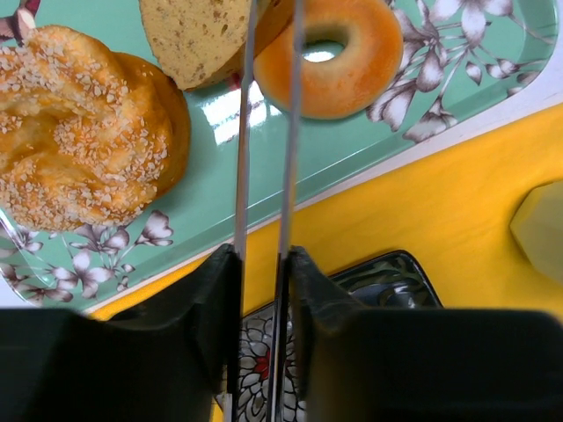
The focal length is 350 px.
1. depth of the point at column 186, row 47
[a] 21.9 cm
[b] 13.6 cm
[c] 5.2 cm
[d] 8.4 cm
[a]
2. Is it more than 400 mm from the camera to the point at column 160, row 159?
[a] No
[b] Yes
[a]
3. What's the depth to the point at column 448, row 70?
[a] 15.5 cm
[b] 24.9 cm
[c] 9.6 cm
[b]
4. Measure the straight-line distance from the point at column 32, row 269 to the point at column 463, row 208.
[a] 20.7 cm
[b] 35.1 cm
[b]
